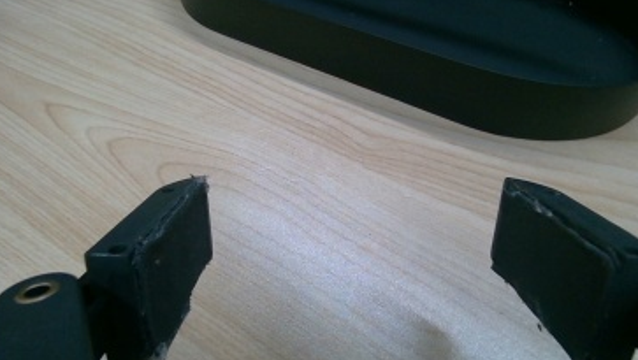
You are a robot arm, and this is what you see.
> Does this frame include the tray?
Yes
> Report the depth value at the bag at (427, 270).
I can't spot any bag.
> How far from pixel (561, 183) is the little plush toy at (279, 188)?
I'd need a view that shows the little plush toy, and this one doesn't.
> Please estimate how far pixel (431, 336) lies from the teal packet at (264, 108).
No teal packet in view, so I can't say.
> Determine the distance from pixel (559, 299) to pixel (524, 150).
Close to 10.9 cm.
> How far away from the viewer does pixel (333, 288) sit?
12.4 cm or so.
